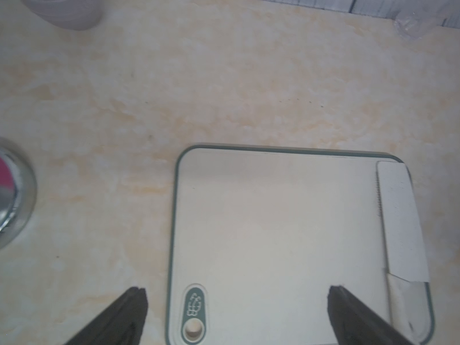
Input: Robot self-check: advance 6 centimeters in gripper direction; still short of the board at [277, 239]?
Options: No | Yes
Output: Yes
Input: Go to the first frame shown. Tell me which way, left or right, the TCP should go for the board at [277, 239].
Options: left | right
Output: right
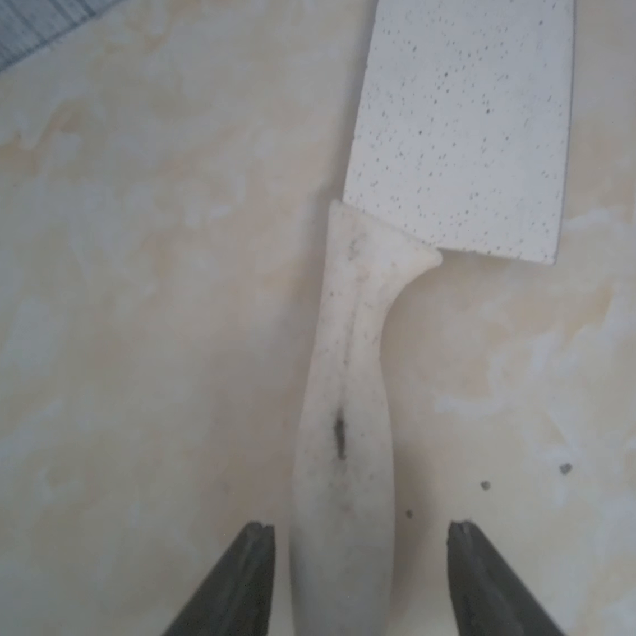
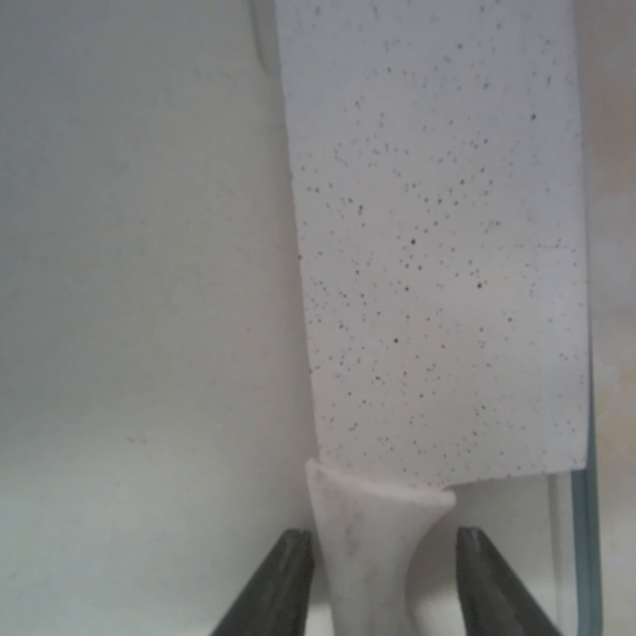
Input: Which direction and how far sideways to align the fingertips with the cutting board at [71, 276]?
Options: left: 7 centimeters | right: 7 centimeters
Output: left: 7 centimeters
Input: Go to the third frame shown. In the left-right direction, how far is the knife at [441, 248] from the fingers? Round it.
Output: right: 2 centimeters
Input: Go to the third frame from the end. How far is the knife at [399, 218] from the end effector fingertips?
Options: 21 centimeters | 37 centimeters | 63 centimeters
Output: 37 centimeters
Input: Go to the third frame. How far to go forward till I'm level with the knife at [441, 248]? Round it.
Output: 2 centimeters
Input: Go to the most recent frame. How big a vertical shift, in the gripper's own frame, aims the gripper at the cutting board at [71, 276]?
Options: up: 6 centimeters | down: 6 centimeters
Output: up: 6 centimeters
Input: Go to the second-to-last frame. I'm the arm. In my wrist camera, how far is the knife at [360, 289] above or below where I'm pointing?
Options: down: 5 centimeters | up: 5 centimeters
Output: up: 5 centimeters
